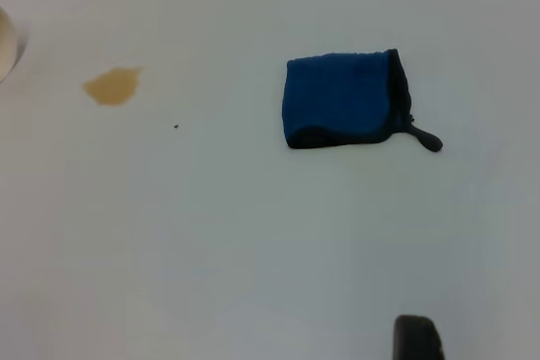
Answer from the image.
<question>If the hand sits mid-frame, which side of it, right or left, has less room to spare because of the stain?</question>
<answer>left</answer>
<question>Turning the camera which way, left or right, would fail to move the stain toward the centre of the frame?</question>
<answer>right</answer>
